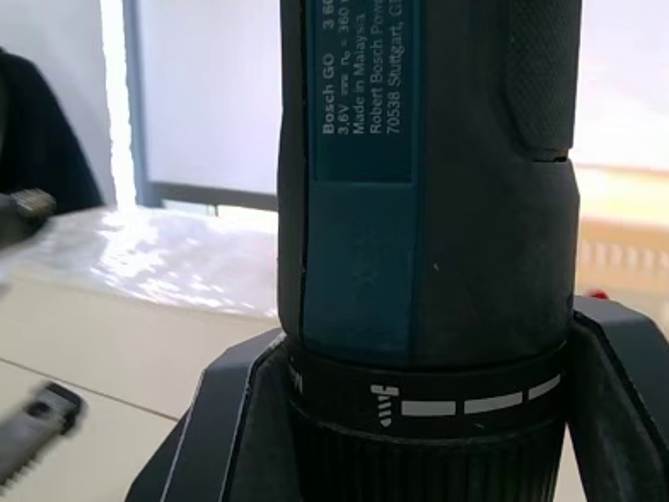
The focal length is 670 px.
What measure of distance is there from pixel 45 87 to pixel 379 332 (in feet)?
3.302

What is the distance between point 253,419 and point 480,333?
1.08 inches

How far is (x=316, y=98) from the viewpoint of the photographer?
7.4 cm

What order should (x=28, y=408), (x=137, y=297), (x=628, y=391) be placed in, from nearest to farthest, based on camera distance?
1. (x=628, y=391)
2. (x=28, y=408)
3. (x=137, y=297)

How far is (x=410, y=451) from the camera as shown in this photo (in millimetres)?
78

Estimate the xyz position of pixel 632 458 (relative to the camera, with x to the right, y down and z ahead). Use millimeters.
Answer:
(30, 21, 65)

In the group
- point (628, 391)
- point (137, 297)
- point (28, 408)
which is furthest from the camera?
point (137, 297)

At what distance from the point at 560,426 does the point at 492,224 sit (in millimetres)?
32

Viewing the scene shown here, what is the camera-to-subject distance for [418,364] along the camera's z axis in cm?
7.4

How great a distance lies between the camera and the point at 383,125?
0.235 feet

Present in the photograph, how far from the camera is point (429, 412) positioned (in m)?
0.076

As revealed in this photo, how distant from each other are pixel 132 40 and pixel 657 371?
3.399ft

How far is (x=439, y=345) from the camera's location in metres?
0.074

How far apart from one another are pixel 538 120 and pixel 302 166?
0.087 ft

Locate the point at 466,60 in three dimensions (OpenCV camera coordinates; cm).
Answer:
(1.4, -1.9, 6.9)

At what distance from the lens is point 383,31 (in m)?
0.070

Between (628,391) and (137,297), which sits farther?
(137,297)

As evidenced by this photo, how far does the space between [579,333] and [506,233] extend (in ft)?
0.064

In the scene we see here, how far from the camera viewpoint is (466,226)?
2.84 inches

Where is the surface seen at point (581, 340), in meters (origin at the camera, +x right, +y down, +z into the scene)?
(0.031, 0.011, 0.082)

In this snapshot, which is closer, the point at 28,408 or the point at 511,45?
the point at 511,45

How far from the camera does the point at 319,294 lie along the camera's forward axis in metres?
0.078
